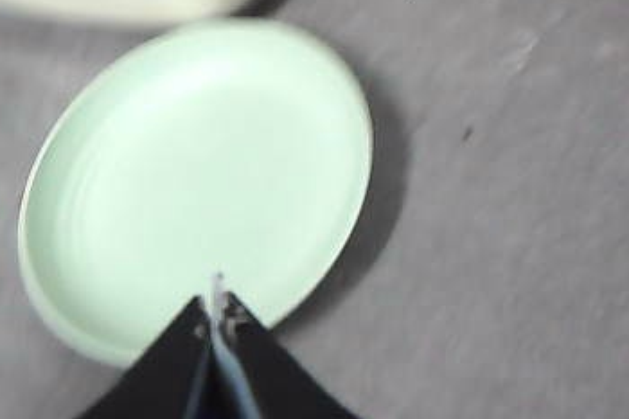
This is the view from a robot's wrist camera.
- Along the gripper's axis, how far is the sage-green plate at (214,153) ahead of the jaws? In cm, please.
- 29.8 cm
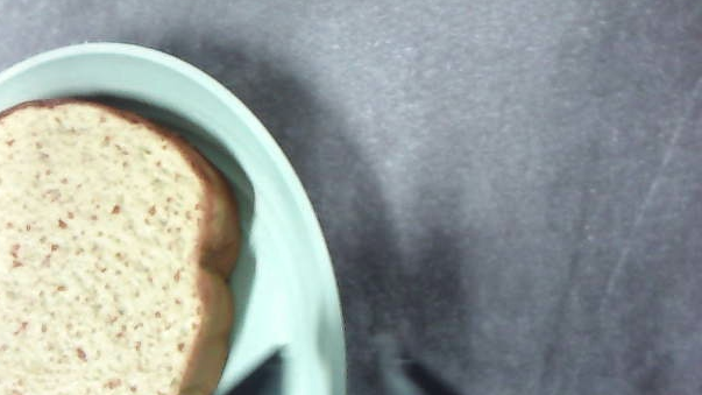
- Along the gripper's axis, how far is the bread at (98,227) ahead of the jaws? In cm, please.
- 3.9 cm
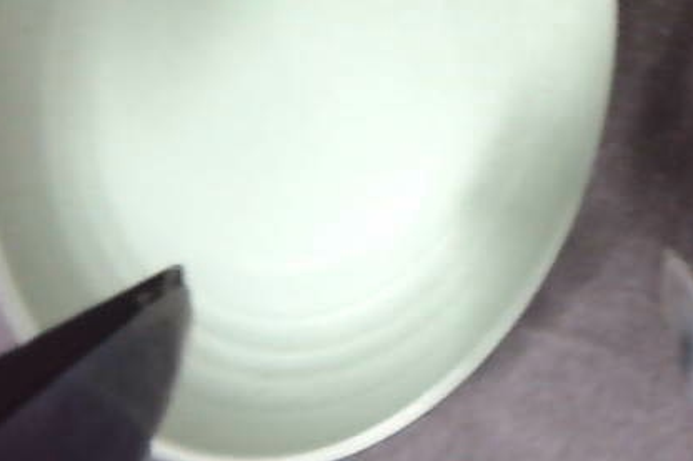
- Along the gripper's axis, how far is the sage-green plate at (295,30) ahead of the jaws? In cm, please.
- 8.6 cm
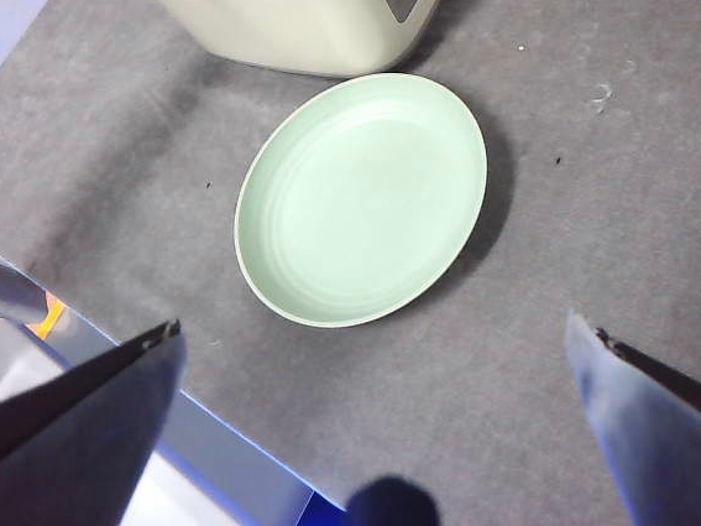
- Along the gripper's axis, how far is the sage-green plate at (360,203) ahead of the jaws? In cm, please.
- 27.8 cm
